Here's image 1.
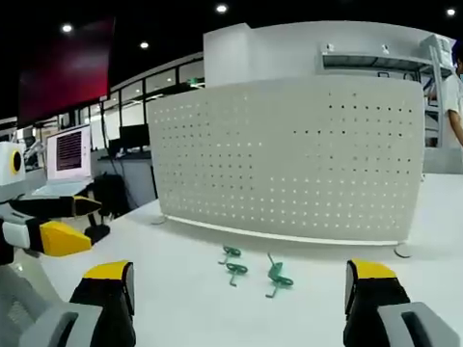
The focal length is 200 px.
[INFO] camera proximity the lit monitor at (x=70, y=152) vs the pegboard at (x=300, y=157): the pegboard
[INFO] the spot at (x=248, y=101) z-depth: 42.7 cm
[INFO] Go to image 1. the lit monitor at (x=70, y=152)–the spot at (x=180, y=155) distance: 59.4 cm
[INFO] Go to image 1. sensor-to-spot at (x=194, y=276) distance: 36.4 cm
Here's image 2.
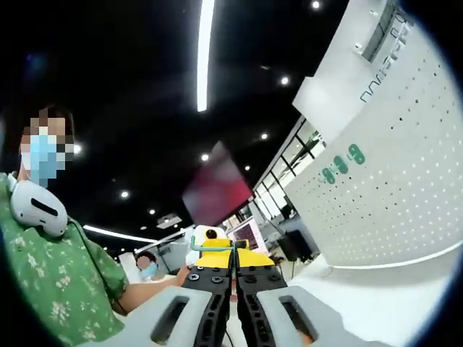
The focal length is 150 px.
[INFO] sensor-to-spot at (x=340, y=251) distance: 35.4 cm
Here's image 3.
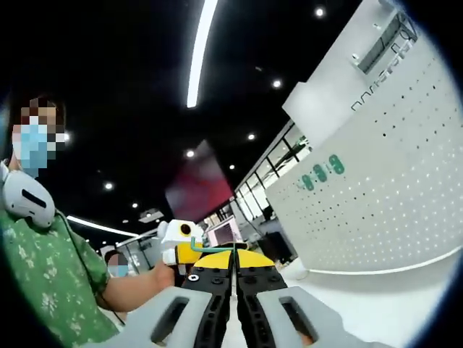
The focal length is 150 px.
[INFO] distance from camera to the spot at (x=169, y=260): 20.5 cm
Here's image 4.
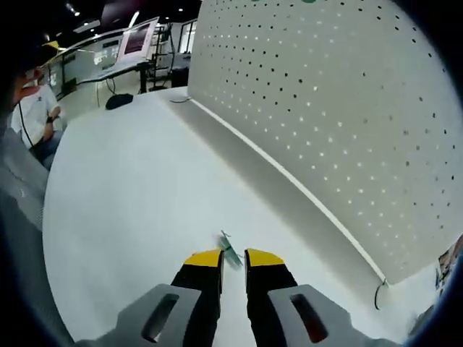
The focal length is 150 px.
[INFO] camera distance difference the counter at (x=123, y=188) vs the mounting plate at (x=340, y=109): 3.2 cm
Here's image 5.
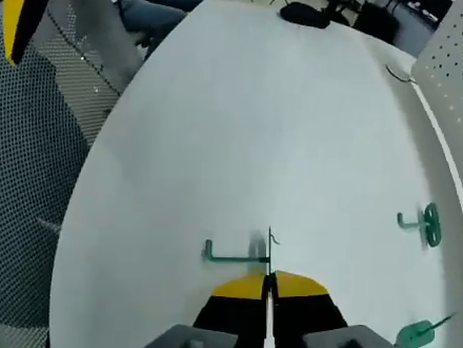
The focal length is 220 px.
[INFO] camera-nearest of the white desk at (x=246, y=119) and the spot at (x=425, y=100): the white desk at (x=246, y=119)
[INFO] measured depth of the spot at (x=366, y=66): 28.4 cm
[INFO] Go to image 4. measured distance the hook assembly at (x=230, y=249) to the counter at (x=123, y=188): 16.4 cm
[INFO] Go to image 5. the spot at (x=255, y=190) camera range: 16.9 cm
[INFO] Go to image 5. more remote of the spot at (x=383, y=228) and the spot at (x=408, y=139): the spot at (x=408, y=139)
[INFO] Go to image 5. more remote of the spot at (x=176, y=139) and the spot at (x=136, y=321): the spot at (x=176, y=139)
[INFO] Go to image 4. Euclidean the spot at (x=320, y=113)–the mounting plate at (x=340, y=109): 3.0 cm
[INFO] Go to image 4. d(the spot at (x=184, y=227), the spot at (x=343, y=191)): 21.7 cm
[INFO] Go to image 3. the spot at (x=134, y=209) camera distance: 416.2 cm
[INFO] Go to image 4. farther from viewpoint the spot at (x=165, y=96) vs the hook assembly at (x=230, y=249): the spot at (x=165, y=96)
